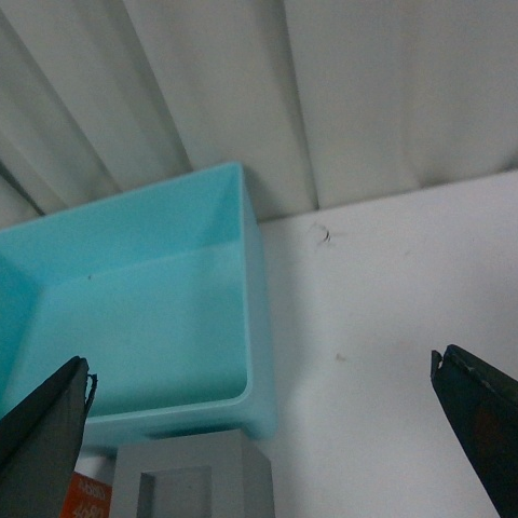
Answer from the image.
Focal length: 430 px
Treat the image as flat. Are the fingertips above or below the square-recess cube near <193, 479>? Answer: above
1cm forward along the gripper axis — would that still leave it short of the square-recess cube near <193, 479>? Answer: yes
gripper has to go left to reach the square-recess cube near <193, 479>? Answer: yes
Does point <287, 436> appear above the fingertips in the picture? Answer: no
